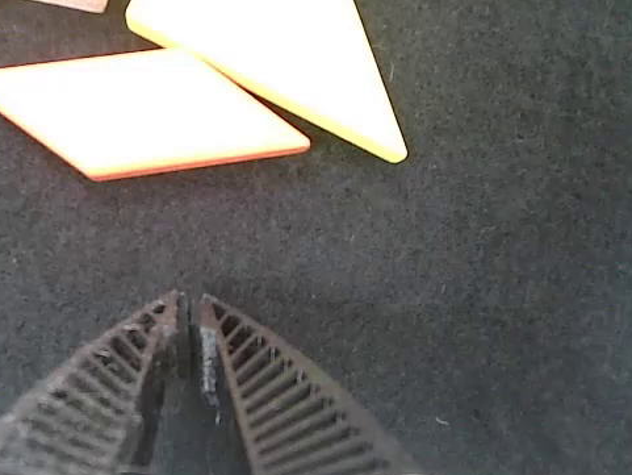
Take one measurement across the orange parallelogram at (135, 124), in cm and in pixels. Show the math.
True size: about 2.6 cm
Opposite edges: (127, 52), (141, 174)
Size in the image = sqrt((141 - 127)^2 + (174 - 52)^2) = 123 px
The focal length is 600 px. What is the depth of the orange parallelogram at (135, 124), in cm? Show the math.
Depth = focal length * true size / size in the image = 600 * 2.6 / 123 = 12.7 cm
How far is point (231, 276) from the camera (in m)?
0.133
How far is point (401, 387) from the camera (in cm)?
13.5
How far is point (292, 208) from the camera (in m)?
0.135
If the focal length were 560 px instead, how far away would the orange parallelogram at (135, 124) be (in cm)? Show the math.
Depth = focal length * true size / size in the image = 560 * 2.6 / 123 = 11.8 cm
